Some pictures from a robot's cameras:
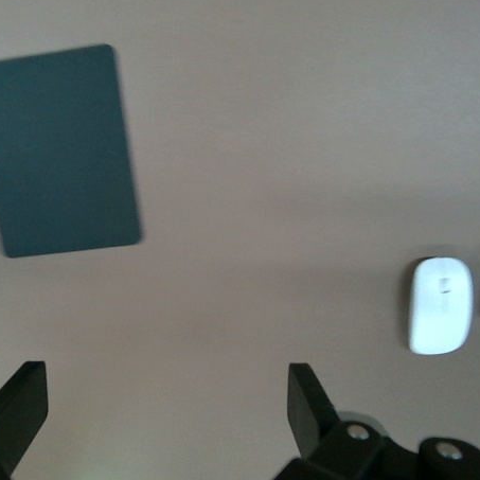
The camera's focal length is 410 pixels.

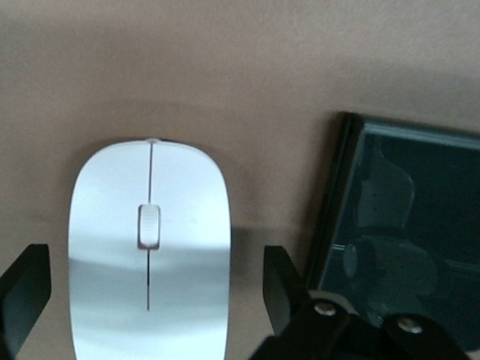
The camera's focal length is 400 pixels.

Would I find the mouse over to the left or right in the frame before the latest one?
right

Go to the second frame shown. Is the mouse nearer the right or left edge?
left

